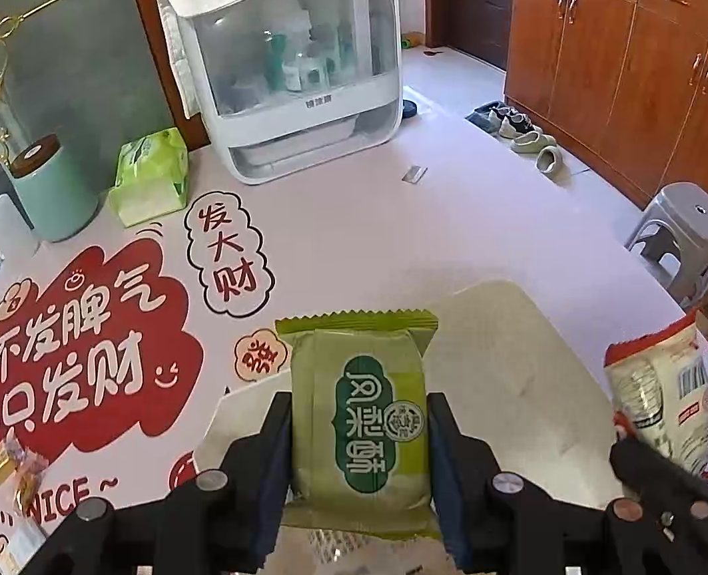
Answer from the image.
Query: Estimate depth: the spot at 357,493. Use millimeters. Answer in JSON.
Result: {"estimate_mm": 93}
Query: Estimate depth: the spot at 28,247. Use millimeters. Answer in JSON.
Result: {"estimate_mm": 479}
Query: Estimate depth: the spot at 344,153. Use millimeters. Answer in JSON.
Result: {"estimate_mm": 534}
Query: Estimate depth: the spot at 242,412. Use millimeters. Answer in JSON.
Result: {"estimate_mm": 250}
